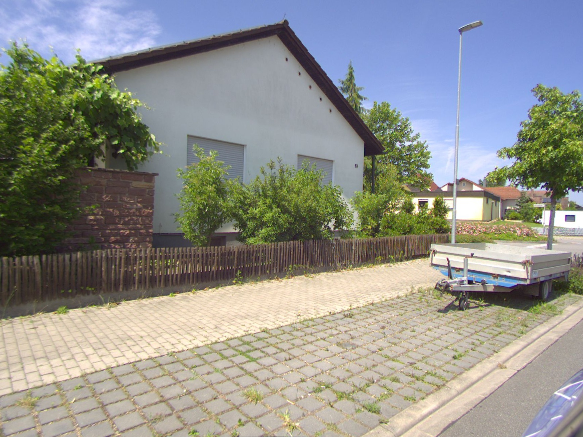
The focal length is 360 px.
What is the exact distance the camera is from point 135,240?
24.0 ft

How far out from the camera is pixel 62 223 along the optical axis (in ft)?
17.2

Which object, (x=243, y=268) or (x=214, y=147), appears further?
(x=214, y=147)

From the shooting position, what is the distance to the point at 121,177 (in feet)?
23.1

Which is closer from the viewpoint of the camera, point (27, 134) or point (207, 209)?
point (27, 134)

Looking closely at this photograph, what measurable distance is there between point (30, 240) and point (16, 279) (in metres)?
0.62

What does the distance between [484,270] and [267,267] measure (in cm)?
391

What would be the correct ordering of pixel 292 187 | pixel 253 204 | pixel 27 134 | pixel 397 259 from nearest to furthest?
pixel 27 134 → pixel 292 187 → pixel 253 204 → pixel 397 259

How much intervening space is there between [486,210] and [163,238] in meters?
41.7

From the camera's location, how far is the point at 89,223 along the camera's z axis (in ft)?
22.1

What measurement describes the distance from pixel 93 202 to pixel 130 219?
77 centimetres

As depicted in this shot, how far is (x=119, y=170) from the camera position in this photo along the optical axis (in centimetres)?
701

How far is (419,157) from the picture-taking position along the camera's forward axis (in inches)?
1186

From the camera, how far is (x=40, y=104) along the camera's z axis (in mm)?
5141

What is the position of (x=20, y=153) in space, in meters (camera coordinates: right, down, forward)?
(-3.36, -0.78, 4.33)

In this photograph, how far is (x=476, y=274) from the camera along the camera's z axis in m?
6.31

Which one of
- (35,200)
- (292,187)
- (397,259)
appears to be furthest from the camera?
(397,259)

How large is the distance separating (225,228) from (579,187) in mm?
8426

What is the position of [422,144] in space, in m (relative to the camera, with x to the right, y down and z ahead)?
(11.40, -6.24, 32.18)

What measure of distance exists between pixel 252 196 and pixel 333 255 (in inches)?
94.0

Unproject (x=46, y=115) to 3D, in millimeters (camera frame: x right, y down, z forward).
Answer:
(-3671, -1486, 5229)

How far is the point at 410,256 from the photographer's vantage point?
37.1 ft

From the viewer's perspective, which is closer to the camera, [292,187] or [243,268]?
[243,268]
